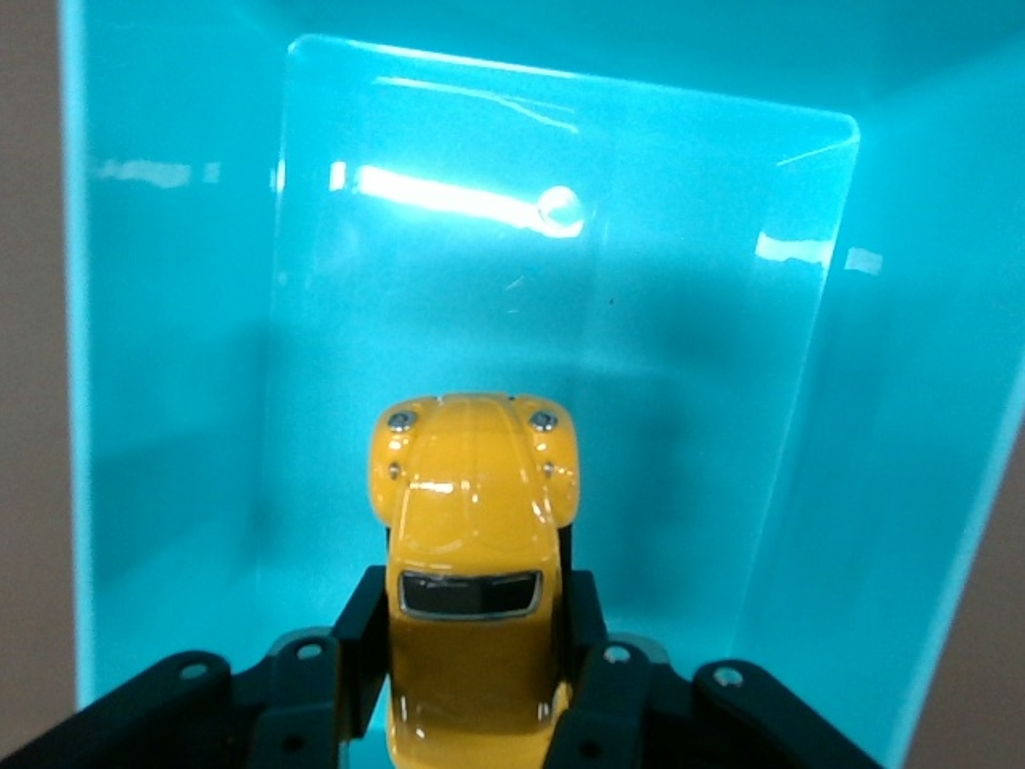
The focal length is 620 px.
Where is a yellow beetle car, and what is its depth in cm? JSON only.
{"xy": [473, 553], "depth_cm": 13.0}
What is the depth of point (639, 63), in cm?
22.0
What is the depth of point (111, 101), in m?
0.168
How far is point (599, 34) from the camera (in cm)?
20.3
